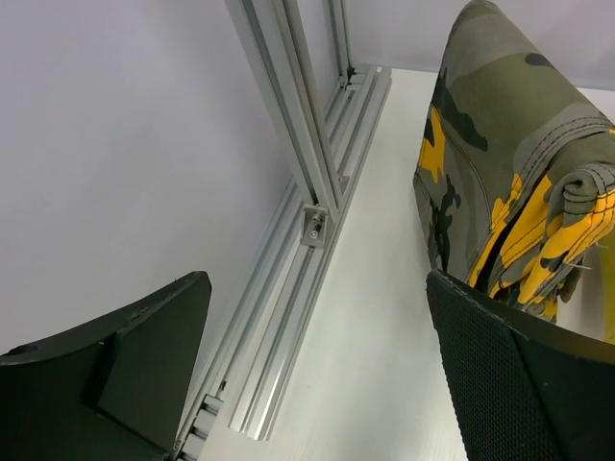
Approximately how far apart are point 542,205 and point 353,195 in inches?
15.05

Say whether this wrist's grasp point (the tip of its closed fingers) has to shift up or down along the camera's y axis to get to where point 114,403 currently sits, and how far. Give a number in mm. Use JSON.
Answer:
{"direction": "down", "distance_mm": 20}

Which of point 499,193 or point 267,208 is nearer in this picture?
point 499,193

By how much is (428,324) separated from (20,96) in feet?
1.480

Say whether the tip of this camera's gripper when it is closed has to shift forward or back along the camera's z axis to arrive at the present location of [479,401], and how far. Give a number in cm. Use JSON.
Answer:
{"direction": "back", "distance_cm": 4.9}

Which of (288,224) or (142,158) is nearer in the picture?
(142,158)

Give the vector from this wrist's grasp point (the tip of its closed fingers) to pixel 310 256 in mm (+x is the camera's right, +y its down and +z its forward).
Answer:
(-3, 16, 367)

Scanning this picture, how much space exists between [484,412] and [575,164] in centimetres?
15.9

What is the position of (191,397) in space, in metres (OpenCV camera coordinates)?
(-0.160, 0.220, 0.494)

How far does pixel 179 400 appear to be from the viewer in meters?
0.119

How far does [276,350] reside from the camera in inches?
18.62

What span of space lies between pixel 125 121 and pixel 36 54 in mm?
77

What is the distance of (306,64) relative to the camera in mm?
328

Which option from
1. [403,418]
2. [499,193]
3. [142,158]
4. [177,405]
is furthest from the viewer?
[403,418]

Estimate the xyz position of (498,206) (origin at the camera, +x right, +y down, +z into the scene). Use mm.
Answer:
(133, -17, 268)

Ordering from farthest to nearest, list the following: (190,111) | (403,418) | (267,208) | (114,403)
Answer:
(267,208), (403,418), (190,111), (114,403)

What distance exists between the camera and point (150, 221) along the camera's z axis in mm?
357

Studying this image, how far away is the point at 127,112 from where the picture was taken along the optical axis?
30.1 cm

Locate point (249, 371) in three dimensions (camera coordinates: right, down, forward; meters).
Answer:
(-0.080, 0.177, 0.471)

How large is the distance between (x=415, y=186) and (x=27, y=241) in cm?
40.8

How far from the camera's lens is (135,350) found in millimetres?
92

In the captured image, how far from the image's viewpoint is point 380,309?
0.491 m

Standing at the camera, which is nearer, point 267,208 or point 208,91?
point 208,91

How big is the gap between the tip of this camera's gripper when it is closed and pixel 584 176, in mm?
136

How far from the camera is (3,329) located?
0.833ft

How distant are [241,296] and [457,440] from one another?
0.330m

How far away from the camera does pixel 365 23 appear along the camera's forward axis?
2.191ft
